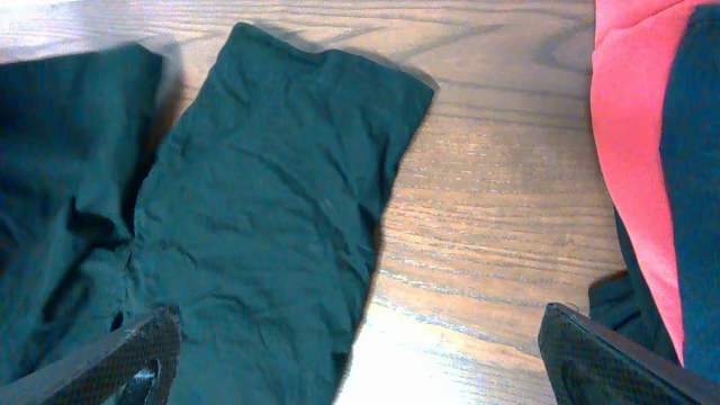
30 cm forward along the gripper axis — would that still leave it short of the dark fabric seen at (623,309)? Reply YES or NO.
NO

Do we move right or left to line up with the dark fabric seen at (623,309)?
Right

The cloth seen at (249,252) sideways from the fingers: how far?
10.6 cm left

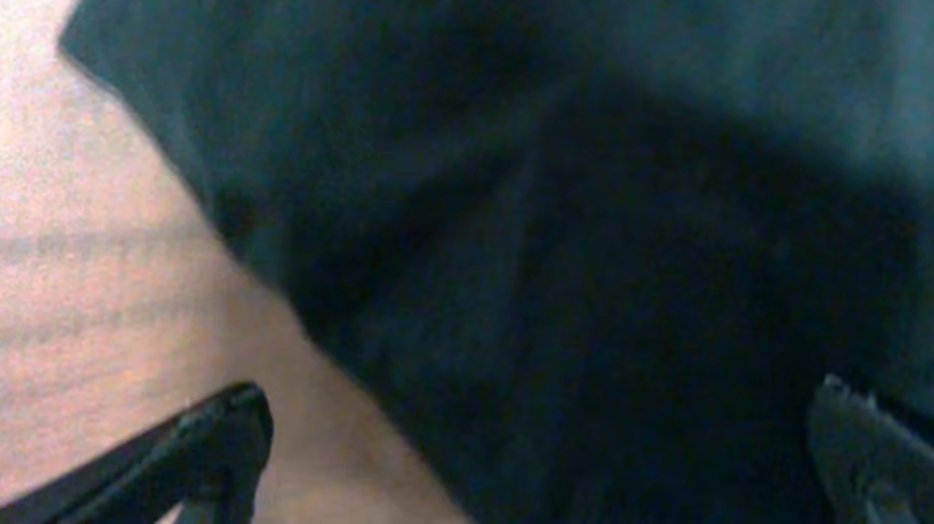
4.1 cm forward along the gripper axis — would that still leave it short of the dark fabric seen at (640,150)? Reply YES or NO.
NO

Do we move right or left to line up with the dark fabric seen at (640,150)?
Right

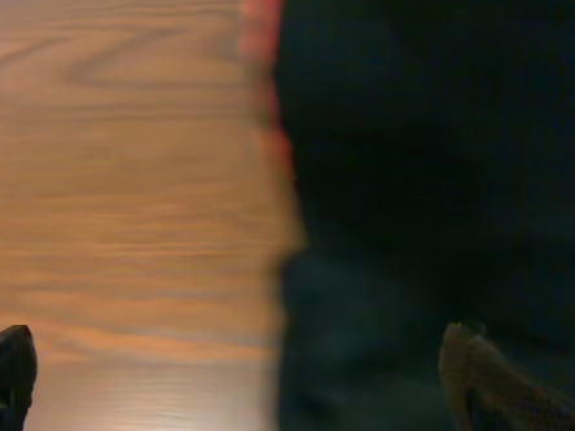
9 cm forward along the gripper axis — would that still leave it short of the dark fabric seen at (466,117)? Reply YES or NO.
YES

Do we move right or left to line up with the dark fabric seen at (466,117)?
Right

